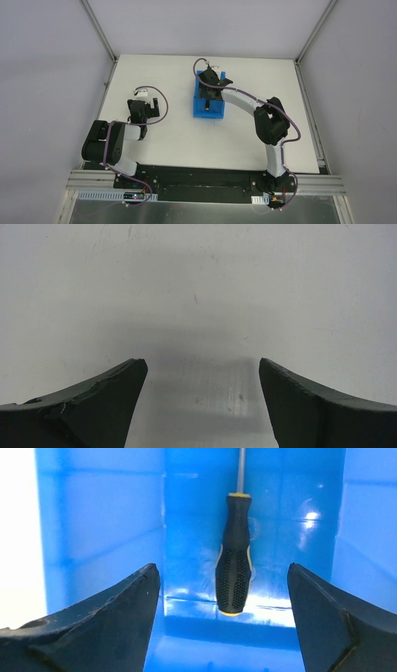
In this image, the bin at 103,504 sits on the gripper's left.
Along where the gripper points, the separation between its tips and the screwdriver at 237,545 is 4.0 cm.
From where the picture was taken, the bin at 103,504 is about 13.5 cm away.
